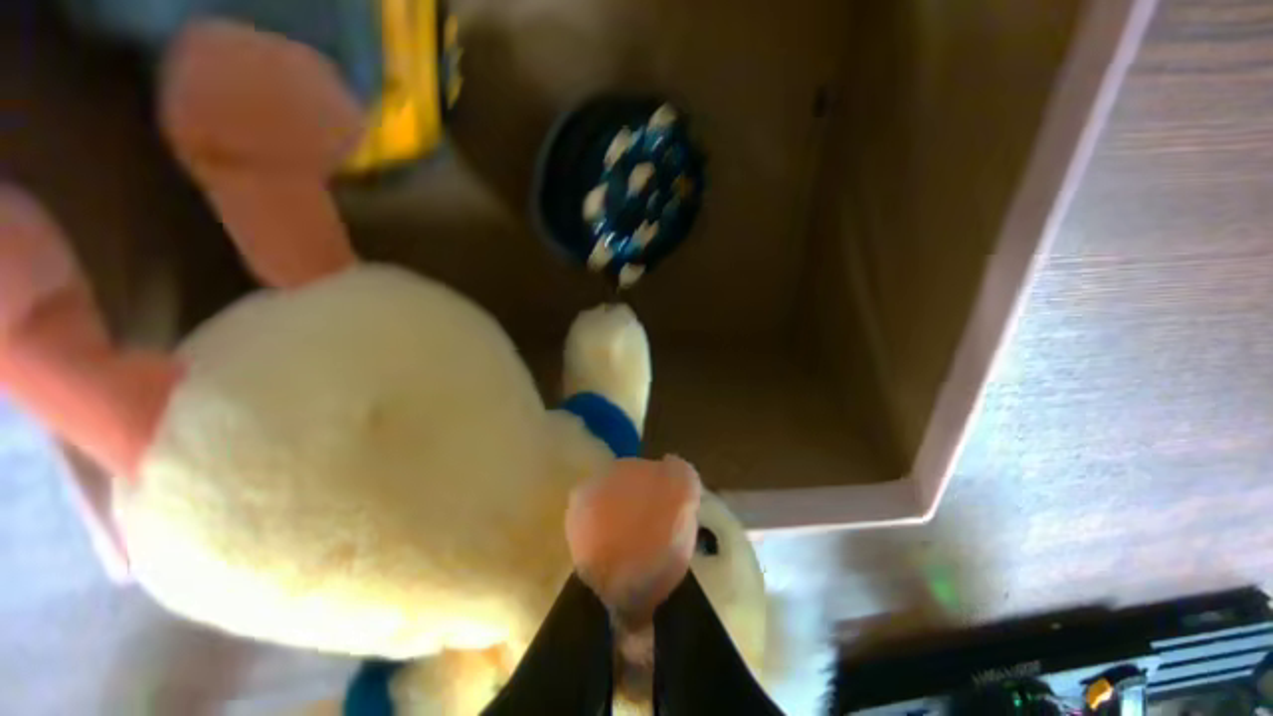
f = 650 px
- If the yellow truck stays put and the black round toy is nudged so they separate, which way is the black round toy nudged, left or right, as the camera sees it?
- Right
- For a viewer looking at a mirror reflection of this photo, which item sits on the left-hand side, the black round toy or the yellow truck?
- The black round toy
